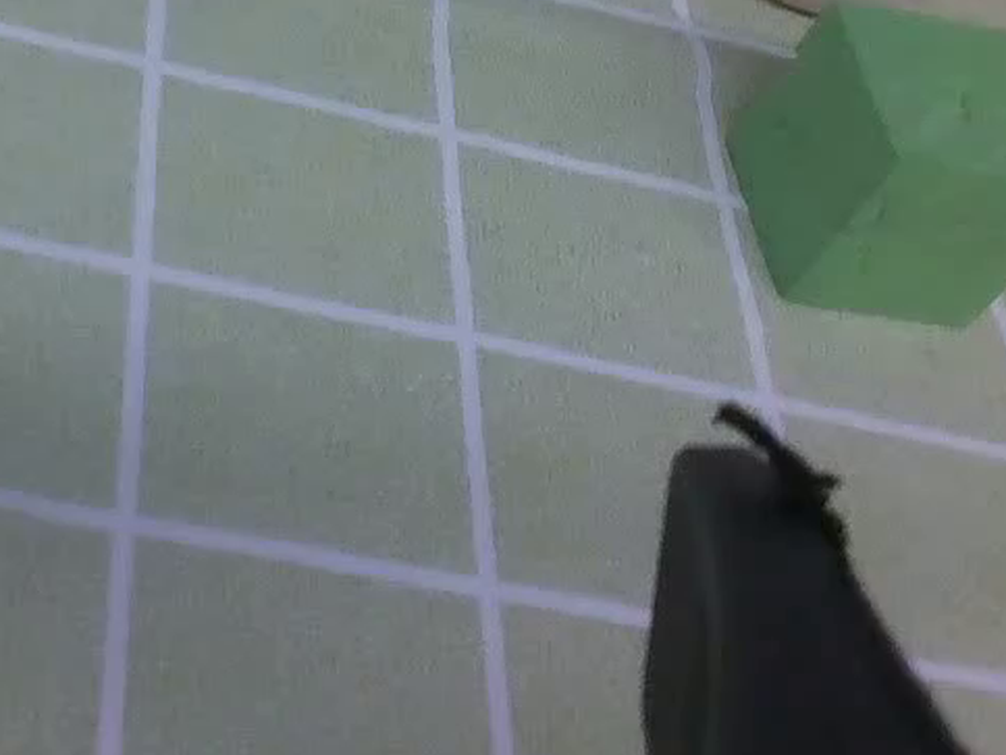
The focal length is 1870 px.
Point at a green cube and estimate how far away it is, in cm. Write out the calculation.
Location: (907, 165)
Opposite edges: (885, 317), (934, 15)
Size in the image = sqrt((934 - 885)^2 + (317 - 15)^2) = 306 px
Actual size: about 4.8 cm
Depth = focal length * actual size / size in the image = 1870 * 4.8 / 306 = 29.3 cm
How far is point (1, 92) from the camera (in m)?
0.27
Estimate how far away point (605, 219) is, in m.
0.29
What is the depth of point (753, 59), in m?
0.33
